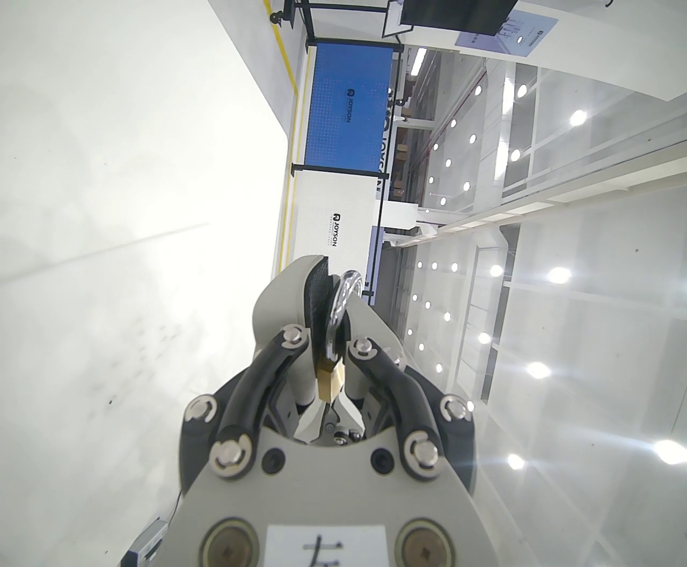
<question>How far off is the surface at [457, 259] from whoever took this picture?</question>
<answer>Approx. 5.29 m</answer>
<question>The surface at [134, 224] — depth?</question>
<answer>Approx. 0.21 m</answer>
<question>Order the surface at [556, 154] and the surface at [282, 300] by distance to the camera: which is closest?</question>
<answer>The surface at [282, 300]</answer>
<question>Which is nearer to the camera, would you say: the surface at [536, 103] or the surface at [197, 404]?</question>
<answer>The surface at [197, 404]</answer>
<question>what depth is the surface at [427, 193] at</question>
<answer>Approx. 5.95 m</answer>
